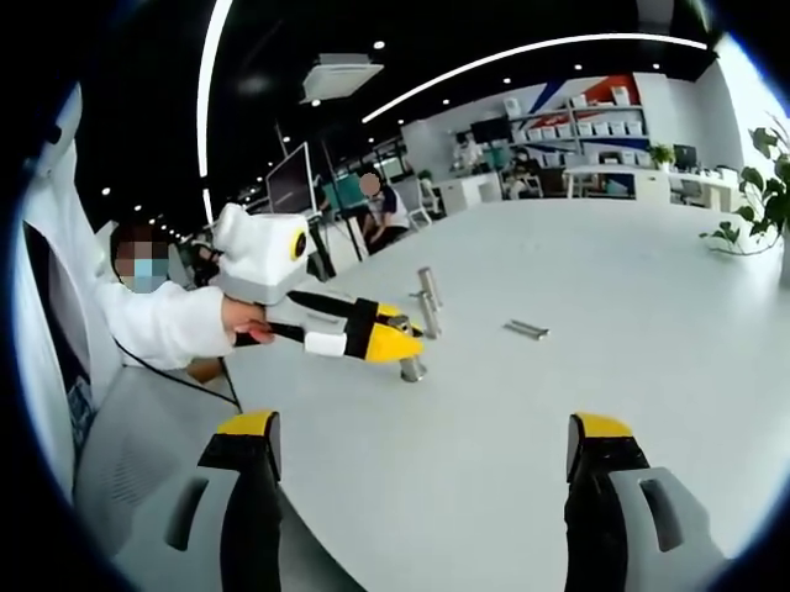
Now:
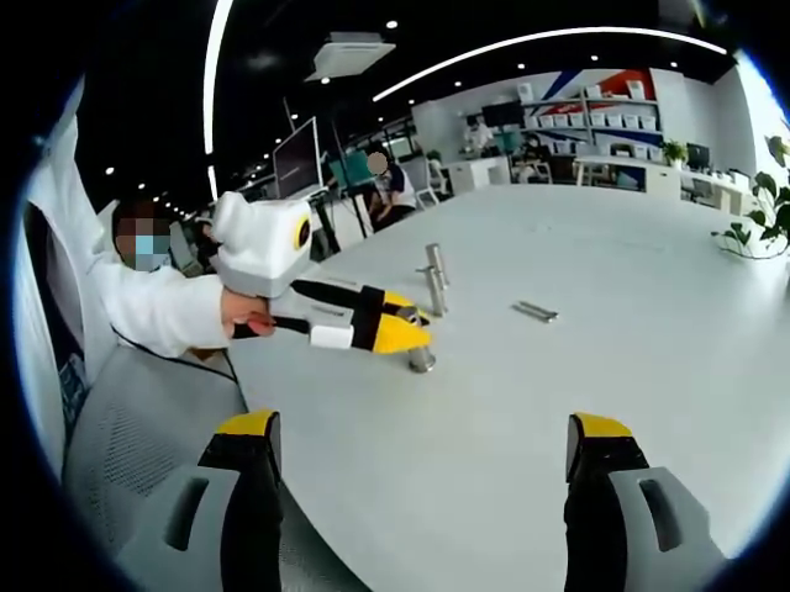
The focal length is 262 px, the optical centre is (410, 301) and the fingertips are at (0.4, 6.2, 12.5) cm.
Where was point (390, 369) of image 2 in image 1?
[384, 381]
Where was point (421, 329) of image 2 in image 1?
[412, 339]
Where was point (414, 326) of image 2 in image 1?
[405, 334]
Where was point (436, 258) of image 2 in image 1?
[428, 282]
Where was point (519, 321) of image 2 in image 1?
[511, 339]
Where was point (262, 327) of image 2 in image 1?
[261, 335]
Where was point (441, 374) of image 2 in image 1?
[435, 389]
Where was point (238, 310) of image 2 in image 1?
[238, 318]
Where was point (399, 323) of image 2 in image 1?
[391, 332]
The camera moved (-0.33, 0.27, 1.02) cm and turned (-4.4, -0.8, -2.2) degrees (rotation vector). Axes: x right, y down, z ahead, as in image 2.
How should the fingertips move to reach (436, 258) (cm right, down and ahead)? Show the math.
Same point in image 1: (428, 282)
Lens distortion: small
Corrected for the turn = (428, 282) rotated by (4.4, 0.8, 2.2) degrees = (433, 262)
Disparity in y = 262 − 258 = 4 px, too small to triangulate
Estimated depth ≈ 35.0 cm
Right of the camera = (x − centre x) × depth / focal length = (436 − 410) × 35.0 / 262 = 3.5 cm
Down from the camera = (y − centre y) × depth / focal length = (258 − 301) × 35.0 / 262 = -5.7 cm
From the fingertips = (right, down, depth) − fingertips = (3.5, -5.7, 35.0) − (0.4, 6.2, 12.5) = (3.1, -11.9, 22.5) cm
Would the fingertips close on that exact spot? no
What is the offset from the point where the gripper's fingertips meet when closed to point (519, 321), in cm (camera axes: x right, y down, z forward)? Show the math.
Same point in image 1: (511, 339)
Lens distortion: small
Corrected for the turn = (511, 339) rotated by (4.4, 0.8, 2.2) degrees = (513, 323)
Disparity in x = 513 − 519 = -6 px, too small to triangulate
Estimated depth ≈ 27.0 cm
Right of the camera ≈ 11.9 cm
Down from the camera ≈ 2.2 cm
From the fingertips = (right, down, depth) − fingertips = (11.9, 2.2, 27.0) − (0.4, 6.2, 12.5) = (11.5, -4.0, 14.5) cm
Would the fingertips close on that exact spot? no
